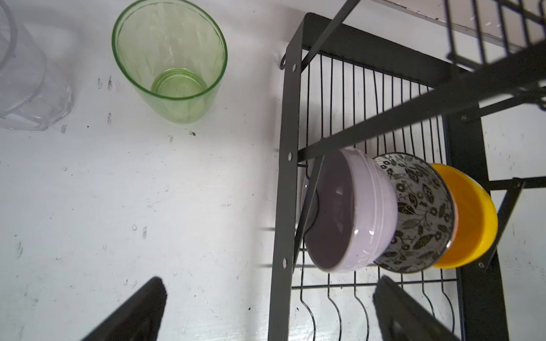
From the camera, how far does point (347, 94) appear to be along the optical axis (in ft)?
1.027

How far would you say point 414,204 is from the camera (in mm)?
263

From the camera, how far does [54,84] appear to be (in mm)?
182

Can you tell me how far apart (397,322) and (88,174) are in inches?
10.53

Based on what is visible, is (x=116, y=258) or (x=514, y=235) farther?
(x=514, y=235)

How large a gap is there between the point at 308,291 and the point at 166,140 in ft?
0.767

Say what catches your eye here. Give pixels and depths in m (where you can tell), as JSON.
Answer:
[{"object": "green glass", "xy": [169, 57]}, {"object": "white table", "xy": [94, 208], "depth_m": 0.211}]

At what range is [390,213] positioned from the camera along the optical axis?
0.176m

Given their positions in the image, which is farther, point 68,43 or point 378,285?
point 68,43

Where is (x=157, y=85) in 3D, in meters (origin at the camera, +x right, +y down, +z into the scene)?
(-0.131, -0.090, 0.241)

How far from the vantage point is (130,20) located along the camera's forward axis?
0.163m

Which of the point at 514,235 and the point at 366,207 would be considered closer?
the point at 366,207

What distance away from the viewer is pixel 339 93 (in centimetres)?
31.0

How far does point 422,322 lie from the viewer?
0.070 m

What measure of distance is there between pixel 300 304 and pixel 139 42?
30.0 cm

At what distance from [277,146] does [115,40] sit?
18.5 cm

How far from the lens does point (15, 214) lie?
0.192 meters

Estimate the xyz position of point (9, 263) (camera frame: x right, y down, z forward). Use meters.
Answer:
(-0.229, 0.076, 0.187)
